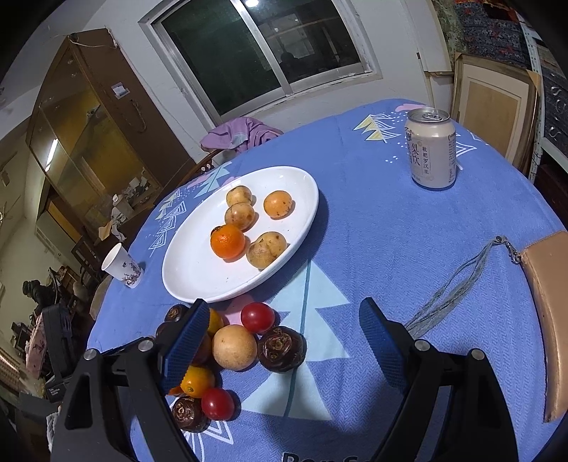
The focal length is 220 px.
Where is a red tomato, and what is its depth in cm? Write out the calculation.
Pixel: (257, 317)
Edges: (244, 327), (271, 307)
Span in pixels = √((271 - 244)² + (327 - 307)²) = 34 px
Physical span ≈ 3.1 cm
Distance from the camera = focal length · physical span / span in pixels = 220 · 3.1 / 34 = 20.1 cm
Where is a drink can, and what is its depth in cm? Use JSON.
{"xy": [431, 148], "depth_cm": 18.2}
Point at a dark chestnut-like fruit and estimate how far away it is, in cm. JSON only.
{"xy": [281, 348], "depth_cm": 16.3}
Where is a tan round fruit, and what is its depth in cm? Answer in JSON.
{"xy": [234, 347], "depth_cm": 17.3}
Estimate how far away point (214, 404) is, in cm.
14.0
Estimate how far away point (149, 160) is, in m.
1.045
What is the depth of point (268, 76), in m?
1.109
